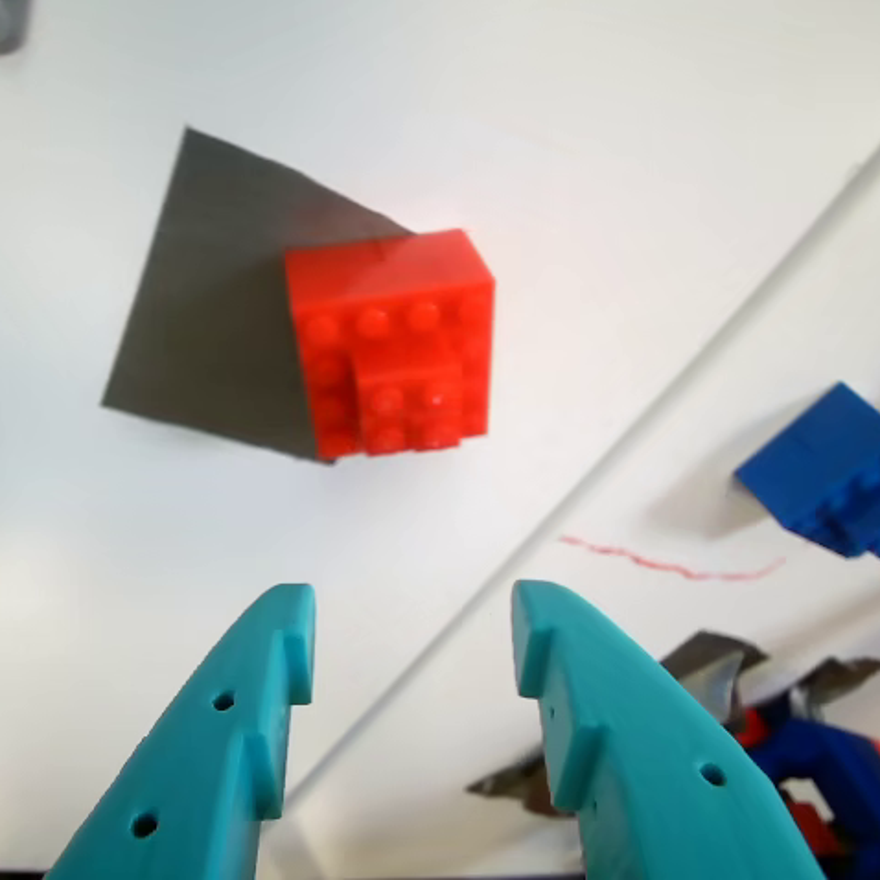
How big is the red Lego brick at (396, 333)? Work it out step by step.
Physical size ≈ 3.3 cm
Opposite edges: (385, 240), (411, 449)
Size in the image = √((411 − 385)² + (449 − 240)²) = 211 px
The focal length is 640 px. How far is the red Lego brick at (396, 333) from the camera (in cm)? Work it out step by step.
Depth = focal length × physical size / size in the image = 640 × 3.3 / 211 = 10.0 cm
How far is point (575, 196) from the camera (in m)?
0.106
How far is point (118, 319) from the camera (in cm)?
10.4
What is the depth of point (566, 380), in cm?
13.0
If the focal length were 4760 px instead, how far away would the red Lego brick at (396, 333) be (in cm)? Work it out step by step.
Depth = focal length × physical size / size in the image = 4760 × 3.3 / 211 = 74.4 cm
